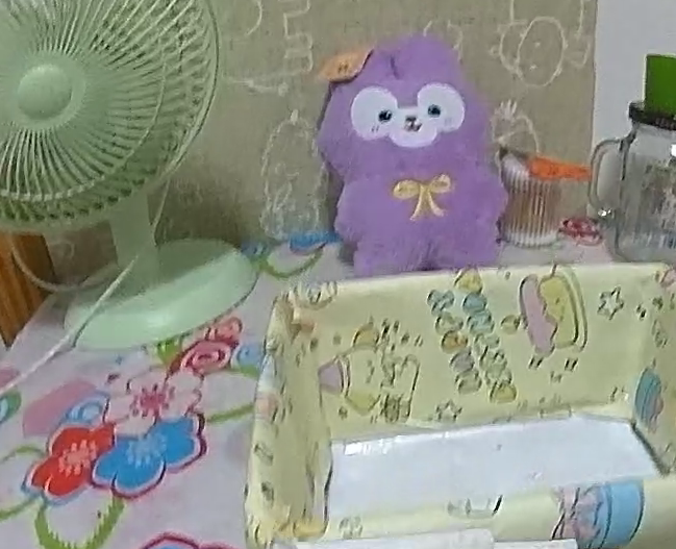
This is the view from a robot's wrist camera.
Looking through the camera, point [241, 307] is about twenty inches away.
The range from the camera to point [467, 295] is twelve inches.
Looking at point [7, 161] and point [232, 127], what sits nearer the lens is point [7, 161].
The scene depth at point [577, 274] is twelve inches.
The real-world distance between point [467, 295] and point [241, 307] is approximately ten inches.
